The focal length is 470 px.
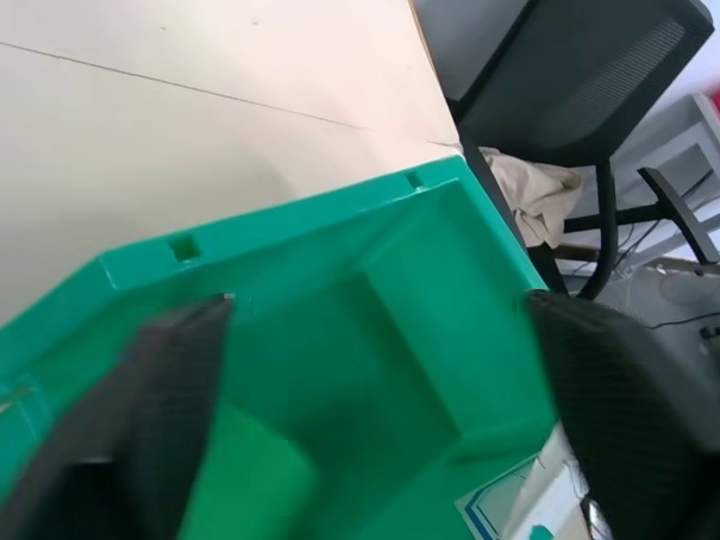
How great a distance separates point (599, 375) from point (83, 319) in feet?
0.329

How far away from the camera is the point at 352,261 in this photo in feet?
0.735

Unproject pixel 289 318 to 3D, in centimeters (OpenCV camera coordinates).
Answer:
(-3.4, 2.3, 22.6)

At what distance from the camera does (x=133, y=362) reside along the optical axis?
6.7 centimetres

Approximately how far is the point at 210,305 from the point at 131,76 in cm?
21.4

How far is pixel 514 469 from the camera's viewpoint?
171 mm

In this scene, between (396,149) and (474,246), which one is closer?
(474,246)

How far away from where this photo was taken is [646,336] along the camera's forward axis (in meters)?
0.070

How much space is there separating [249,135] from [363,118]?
0.322ft

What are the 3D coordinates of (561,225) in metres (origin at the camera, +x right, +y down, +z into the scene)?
(0.417, -0.093, 0.974)

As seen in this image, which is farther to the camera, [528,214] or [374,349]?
[528,214]

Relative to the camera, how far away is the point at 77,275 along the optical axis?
9.8 cm

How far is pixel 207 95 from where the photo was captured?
0.885 ft

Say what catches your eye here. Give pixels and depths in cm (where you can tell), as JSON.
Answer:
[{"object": "green block", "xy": [258, 484]}, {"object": "black office chair", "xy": [601, 55], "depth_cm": 81.2}]

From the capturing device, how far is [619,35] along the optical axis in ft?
2.618

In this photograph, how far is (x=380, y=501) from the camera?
202 millimetres

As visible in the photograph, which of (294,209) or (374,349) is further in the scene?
(374,349)

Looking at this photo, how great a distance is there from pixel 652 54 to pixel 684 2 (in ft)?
0.273
